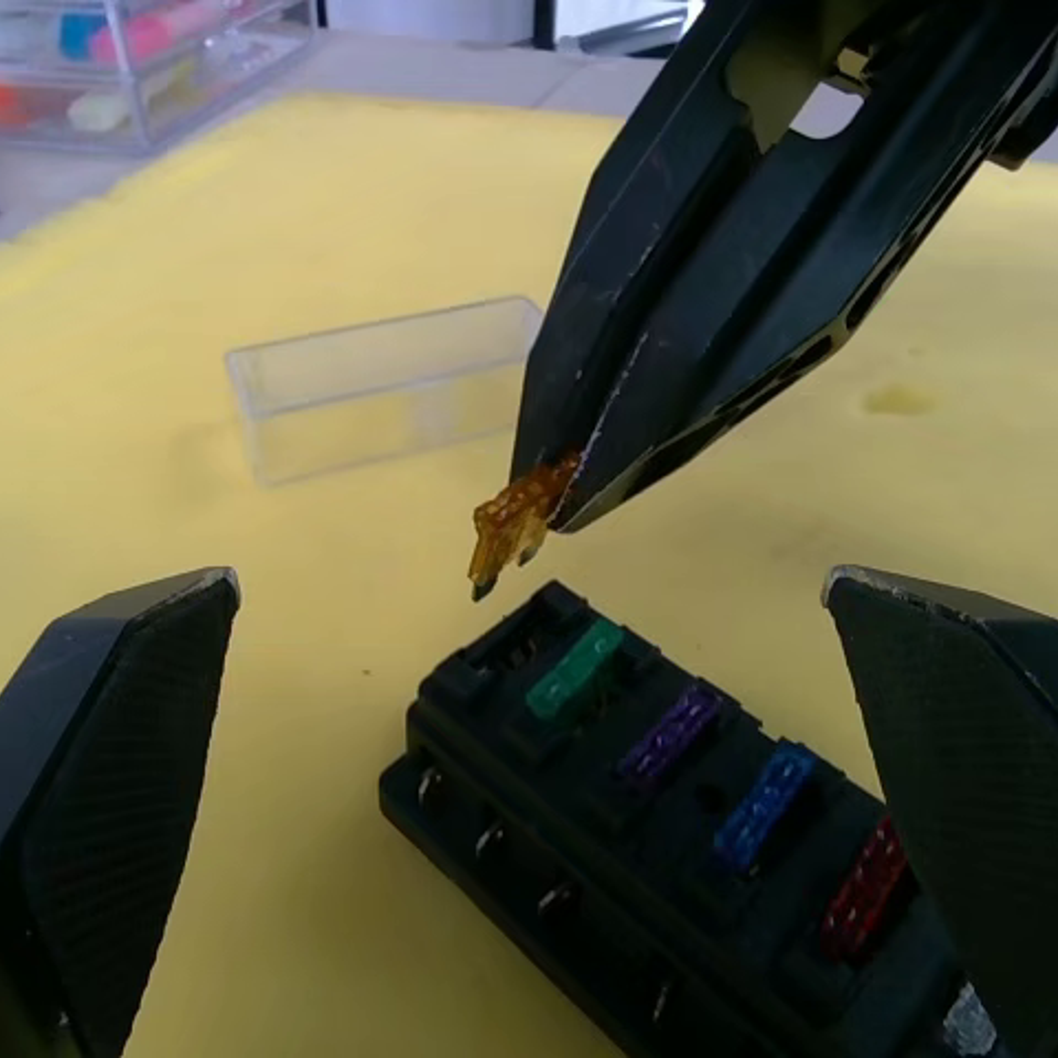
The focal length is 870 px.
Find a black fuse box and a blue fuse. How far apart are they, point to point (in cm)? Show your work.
Black fuse box: pixel (622, 865), depth ≈ 11.4 cm
Blue fuse: pixel (790, 765), depth ≈ 11.9 cm
Gap in the image plane ≈ 2.7 cm
Depth gap = 11.9 - 11.4 = 0.5 cm
Total distance = √(gap in the image plane² + depth gap²) = √(2.7² + 0.5²) = 2.7 cm
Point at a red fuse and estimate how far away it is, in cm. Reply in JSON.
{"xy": [854, 920], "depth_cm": 10.3}
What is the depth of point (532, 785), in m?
0.123
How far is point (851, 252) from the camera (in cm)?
8.8
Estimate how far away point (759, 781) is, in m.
0.119
